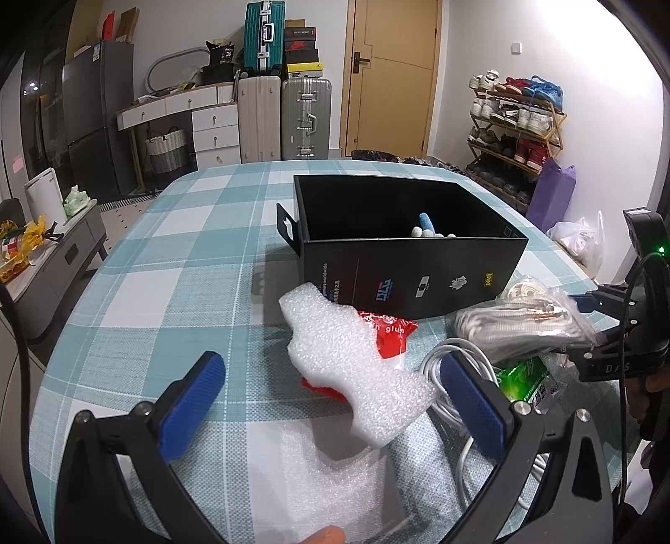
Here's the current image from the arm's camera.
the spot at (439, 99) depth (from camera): 193.5 cm
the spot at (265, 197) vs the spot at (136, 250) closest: the spot at (136, 250)
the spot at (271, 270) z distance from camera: 22.6 cm
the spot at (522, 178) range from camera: 120.0 cm
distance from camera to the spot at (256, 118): 146.9 cm
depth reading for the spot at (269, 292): 20.4 cm
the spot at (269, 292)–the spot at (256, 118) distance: 175.3 cm
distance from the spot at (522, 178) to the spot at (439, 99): 136.8 cm
